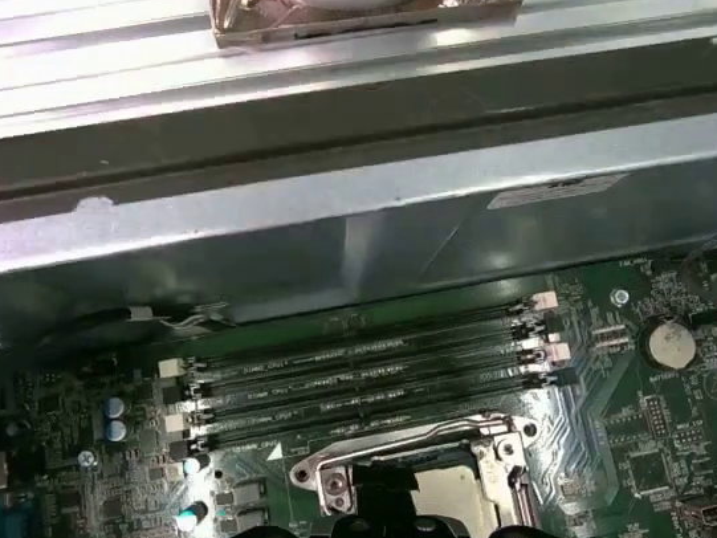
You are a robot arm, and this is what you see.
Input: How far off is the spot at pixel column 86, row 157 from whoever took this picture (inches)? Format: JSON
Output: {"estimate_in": 2.9}
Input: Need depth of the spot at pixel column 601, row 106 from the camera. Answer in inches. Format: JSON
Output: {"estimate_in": 3.1}
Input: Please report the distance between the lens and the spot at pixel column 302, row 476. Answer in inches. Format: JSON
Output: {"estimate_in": 8.2}
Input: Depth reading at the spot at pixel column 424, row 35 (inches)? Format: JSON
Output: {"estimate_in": 11.1}
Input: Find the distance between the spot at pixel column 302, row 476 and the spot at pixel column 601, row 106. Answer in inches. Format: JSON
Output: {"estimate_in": 7.1}
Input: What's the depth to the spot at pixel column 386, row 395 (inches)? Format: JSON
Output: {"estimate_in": 8.5}
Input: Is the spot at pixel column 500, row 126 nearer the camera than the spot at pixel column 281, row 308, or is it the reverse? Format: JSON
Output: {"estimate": "spot at pixel column 500, row 126"}
